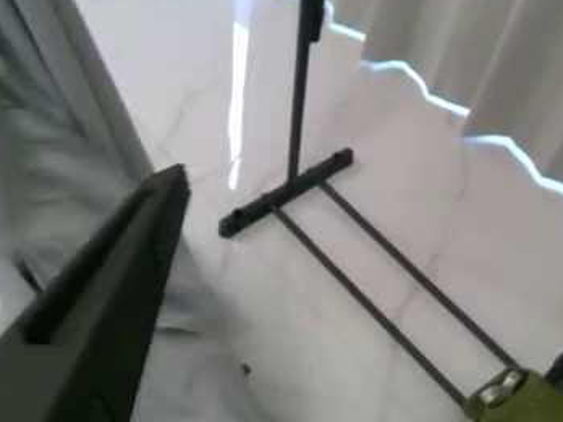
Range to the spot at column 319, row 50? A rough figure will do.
approx. 1.6 meters
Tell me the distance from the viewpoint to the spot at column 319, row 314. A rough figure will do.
approx. 1.1 meters
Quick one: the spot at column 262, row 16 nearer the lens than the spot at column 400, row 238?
no
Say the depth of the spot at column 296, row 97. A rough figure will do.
approx. 1.0 meters
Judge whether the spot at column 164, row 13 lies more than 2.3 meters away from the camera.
no
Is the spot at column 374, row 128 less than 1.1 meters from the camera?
no
